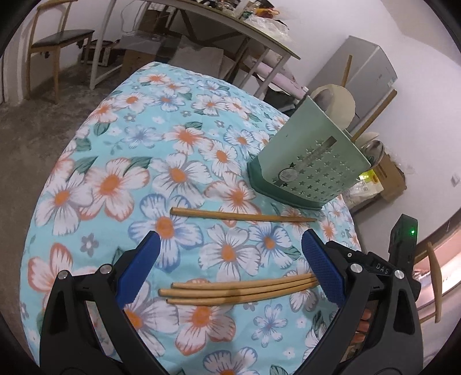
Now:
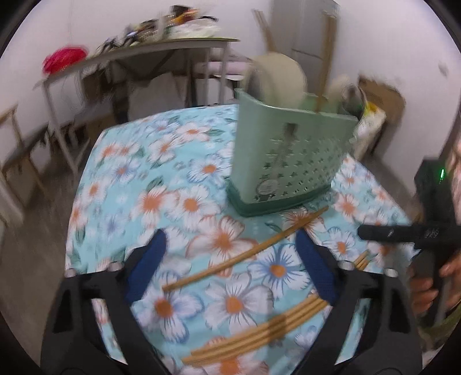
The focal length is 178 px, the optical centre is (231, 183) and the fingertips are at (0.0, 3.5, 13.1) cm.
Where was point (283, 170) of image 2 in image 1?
[306, 169]
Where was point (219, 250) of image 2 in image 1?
[232, 202]
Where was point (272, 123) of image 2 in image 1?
[323, 130]
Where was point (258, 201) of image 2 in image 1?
[274, 183]
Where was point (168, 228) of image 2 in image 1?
[198, 163]
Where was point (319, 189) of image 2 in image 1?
[314, 204]
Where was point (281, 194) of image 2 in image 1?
[291, 188]
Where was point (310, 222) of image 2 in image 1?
[301, 222]
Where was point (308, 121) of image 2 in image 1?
[344, 143]
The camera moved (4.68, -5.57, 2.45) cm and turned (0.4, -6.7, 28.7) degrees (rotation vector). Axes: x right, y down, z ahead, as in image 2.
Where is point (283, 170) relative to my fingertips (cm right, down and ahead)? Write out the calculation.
In image 1: (306, 169)
Lens distortion: too large to triangulate
Depth ≈ 18.3 cm
Right of the camera ≈ 5.5 cm
Down from the camera ≈ -1.4 cm
From the fingertips = (right, down, depth) − fingertips = (5.5, -1.4, 18.3) − (0.0, 3.5, 13.1) = (5.5, -4.9, 5.2) cm
Is that point where the fingertips would close? no
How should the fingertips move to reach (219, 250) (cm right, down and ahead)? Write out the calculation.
In image 1: (232, 202)
Lens distortion: small
Without the rotation = (232, 202) rotated by (-0.4, 6.7, -28.7) degrees = (262, 195)
Shift in y = 195 − 250 = -55 px
Pixels from centre = 195 − 183 = 12 px
Depth = (focal length × move down − pixels from centre × move ahead) / shift = (178 × (-5.57) − 12 × 2.45) / (-55) = (-991.46 − 29.4) / (-55) = -1020.86 / (-55) = 18.6 cm
Right of the camera ≈ -1.3 cm
Down from the camera ≈ 7.3 cm
From the fingertips = (right, down, depth) − fingertips = (-1.3, 7.3, 18.6) − (0.0, 3.5, 13.1) = (-1.3, 3.8, 5.5) cm
Is that point where the fingertips would close? no
